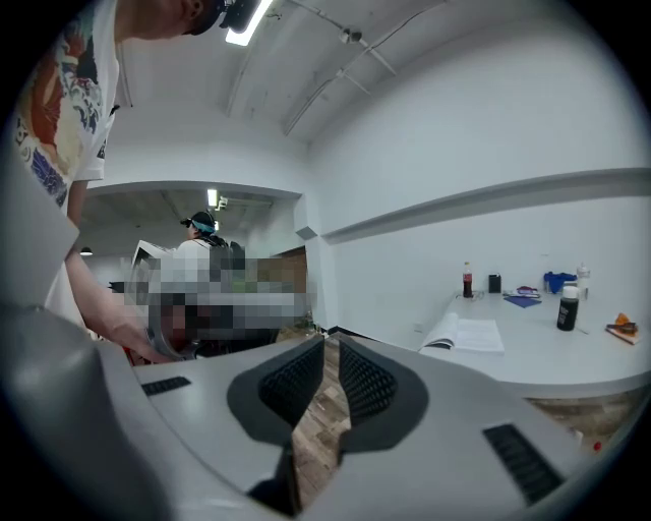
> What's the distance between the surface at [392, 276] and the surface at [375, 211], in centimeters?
around 68.7 centimeters
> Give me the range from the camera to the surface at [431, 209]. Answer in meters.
around 1.157 meters
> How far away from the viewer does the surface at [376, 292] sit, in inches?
around 66.9 inches
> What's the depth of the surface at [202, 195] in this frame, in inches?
around 135.7 inches
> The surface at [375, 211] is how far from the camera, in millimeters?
around 1454 millimeters
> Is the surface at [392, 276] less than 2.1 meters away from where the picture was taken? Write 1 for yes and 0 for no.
1
